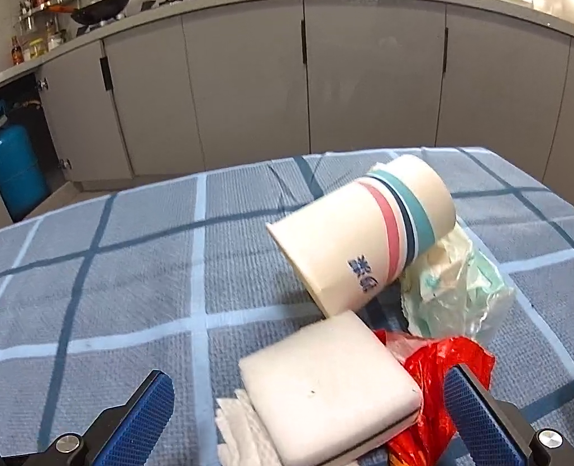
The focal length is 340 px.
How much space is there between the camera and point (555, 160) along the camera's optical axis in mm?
925

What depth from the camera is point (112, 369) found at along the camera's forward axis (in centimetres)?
17.6

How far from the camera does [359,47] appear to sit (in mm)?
945

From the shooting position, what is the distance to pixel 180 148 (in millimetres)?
1332

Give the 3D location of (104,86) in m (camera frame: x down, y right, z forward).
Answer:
(-0.636, -0.767, 1.215)

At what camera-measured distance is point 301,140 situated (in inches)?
46.84

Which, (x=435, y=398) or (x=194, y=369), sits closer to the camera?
(x=435, y=398)

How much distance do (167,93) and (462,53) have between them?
1.032 metres

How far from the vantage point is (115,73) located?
1183mm

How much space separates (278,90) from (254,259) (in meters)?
0.996

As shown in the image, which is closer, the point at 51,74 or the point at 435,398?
the point at 435,398

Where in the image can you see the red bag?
(427,411)

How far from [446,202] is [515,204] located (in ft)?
0.644

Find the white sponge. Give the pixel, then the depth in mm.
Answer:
(329, 399), 112 mm

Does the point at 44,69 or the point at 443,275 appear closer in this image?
the point at 443,275

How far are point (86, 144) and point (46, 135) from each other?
35.3 cm

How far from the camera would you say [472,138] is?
1.002 m

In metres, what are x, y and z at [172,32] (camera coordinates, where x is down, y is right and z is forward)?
(-0.734, -0.414, 1.043)

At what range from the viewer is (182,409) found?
0.498ft
